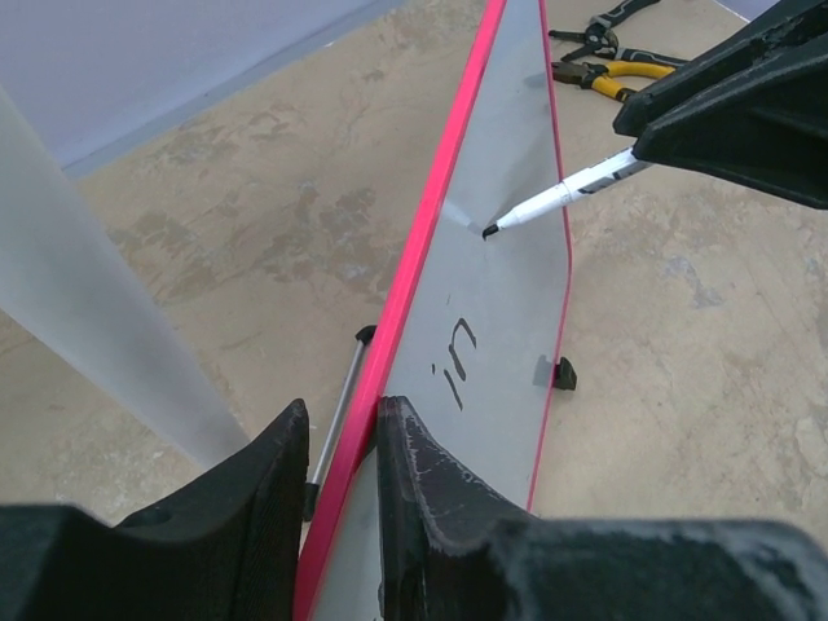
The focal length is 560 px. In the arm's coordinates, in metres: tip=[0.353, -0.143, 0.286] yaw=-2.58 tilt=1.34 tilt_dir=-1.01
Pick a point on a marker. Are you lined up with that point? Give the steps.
Marker: at (595, 177)
Spot straight below the gripper: (351, 406)
Error right in the image: about 0.086 m
Error up in the image: about 0.089 m
Image right, in the arm's axes = (cos(yaw), sin(yaw)) = (cos(-2.58), sin(-2.58)) = (-0.846, -0.533)
Image up, in the arm's axes = (-sin(yaw), cos(yaw)) = (0.533, -0.846)
Move = error right * image right + error up * image up = 0.086 * (-0.846, -0.533) + 0.089 * (0.533, -0.846) = (-0.025, -0.121) m
New position = tip + move = (0.353, -0.143) + (-0.025, -0.121) = (0.328, -0.264) m
Length of the move = sqrt((-0.025)^2 + (-0.121)^2) = 0.124 m
Lined up (within 0.02 m)? 0.124 >= 0.02, so no
